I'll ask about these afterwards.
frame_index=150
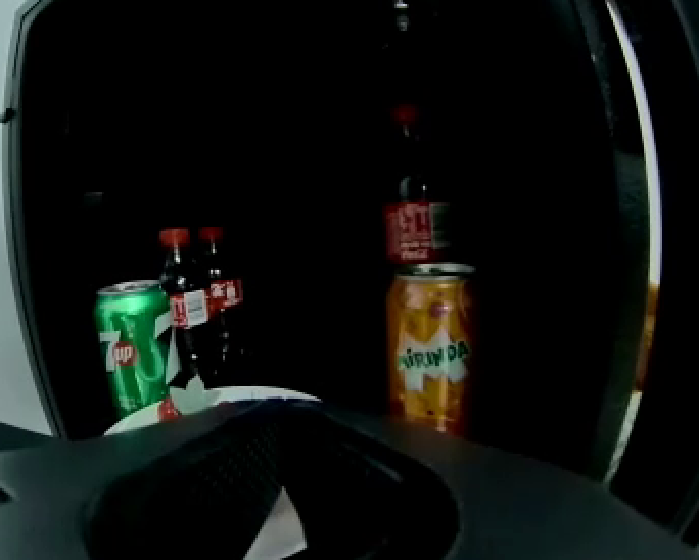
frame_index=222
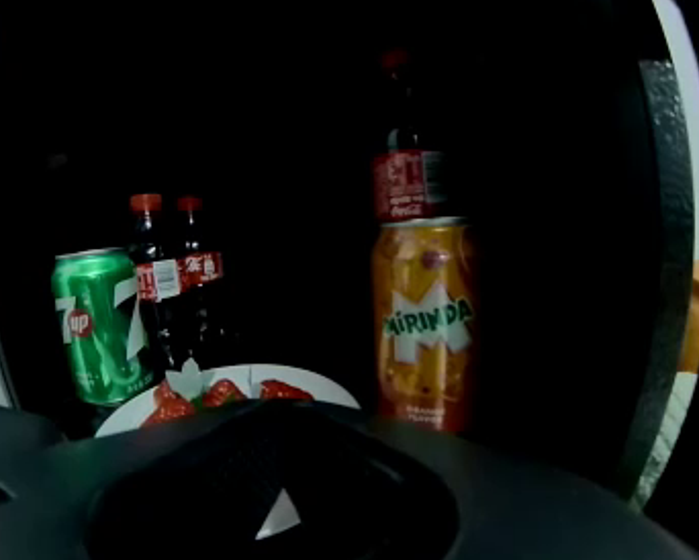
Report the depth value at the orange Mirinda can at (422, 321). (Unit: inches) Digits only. 5.8
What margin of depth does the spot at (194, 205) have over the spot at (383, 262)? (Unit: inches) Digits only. 4.8
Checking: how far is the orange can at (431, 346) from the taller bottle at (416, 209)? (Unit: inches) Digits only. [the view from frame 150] 4.0
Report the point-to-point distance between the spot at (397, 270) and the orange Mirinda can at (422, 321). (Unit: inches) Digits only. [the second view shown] 1.1
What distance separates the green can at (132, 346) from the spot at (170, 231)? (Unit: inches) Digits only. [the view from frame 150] 4.5
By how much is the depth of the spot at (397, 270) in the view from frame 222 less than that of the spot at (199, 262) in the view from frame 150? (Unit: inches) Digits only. 5.4
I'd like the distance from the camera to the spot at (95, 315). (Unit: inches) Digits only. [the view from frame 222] 6.3
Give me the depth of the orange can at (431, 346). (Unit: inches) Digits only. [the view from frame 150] 7.0
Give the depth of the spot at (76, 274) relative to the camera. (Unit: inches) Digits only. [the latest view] 6.1
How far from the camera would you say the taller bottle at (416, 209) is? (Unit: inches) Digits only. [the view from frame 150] 8.9
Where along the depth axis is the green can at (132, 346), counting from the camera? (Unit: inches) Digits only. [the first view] 7.5
